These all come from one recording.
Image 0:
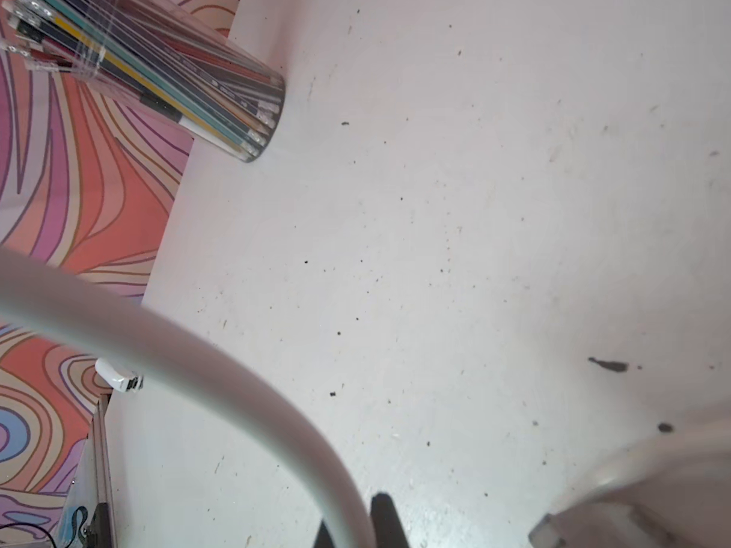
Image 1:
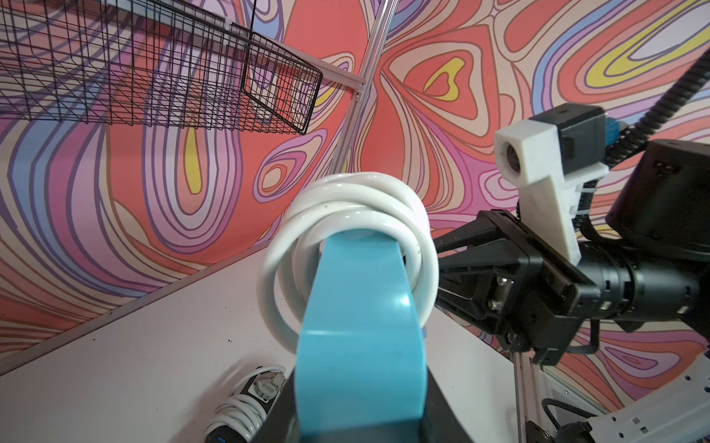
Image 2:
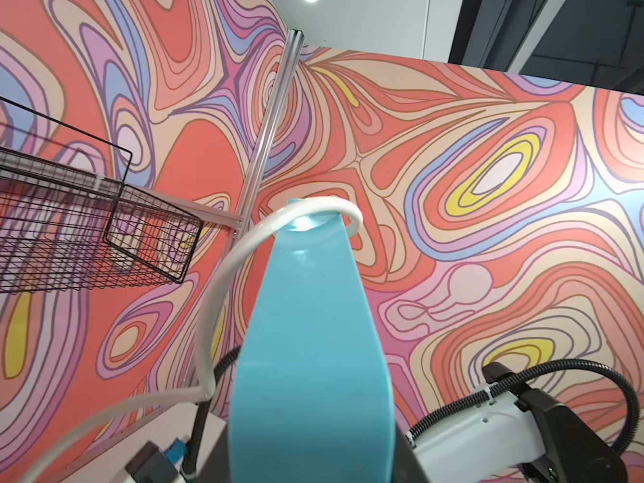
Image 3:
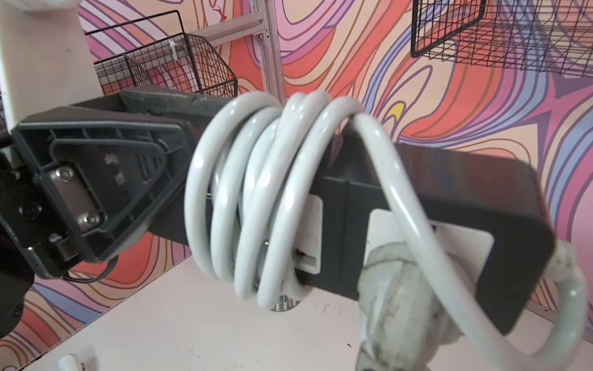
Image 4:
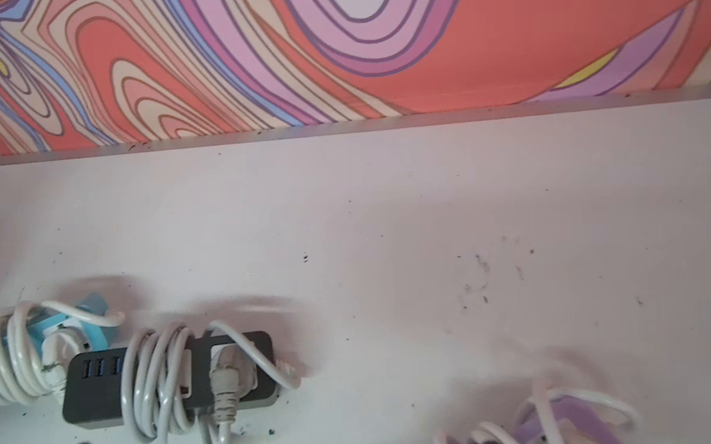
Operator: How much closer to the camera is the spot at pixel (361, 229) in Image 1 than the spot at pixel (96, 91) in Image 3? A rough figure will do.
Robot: 77 millimeters
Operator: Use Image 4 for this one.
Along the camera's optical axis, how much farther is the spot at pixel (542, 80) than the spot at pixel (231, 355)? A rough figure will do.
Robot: Around 179 millimeters
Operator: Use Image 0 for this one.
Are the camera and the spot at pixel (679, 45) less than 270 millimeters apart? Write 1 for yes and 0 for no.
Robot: 1
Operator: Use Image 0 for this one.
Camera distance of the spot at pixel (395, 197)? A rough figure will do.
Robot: Around 222 millimeters
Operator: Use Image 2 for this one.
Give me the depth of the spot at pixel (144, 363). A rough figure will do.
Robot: Around 685 millimeters
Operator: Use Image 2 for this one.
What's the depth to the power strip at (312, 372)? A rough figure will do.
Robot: Around 67 millimeters
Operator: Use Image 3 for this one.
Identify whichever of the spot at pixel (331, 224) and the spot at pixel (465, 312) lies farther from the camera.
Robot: The spot at pixel (331, 224)
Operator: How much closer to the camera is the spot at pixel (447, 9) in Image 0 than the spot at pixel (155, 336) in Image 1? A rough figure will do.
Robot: 192 millimeters
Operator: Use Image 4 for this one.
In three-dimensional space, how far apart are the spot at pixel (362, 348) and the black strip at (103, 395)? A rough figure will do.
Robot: Around 202 millimeters
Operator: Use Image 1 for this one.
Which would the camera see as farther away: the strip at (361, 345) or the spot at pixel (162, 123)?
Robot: The spot at pixel (162, 123)
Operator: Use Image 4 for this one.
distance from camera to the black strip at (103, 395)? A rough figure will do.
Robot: Around 266 millimeters
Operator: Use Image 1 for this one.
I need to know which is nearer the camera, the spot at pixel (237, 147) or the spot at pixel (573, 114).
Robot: The spot at pixel (573, 114)
